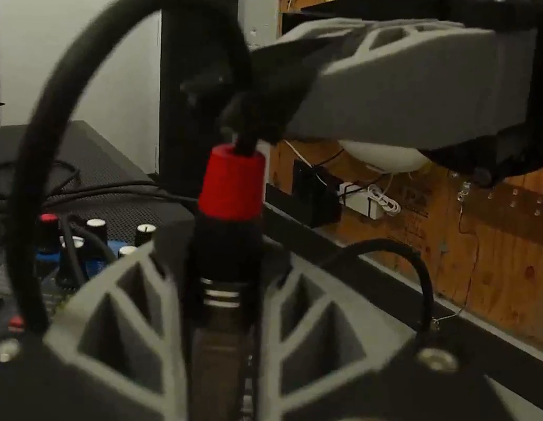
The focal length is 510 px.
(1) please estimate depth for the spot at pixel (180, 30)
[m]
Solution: 1.656m from the camera.
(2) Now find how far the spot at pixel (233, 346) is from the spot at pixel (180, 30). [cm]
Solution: Roughly 169.4cm.
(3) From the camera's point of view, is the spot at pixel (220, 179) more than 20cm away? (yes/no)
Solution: No.
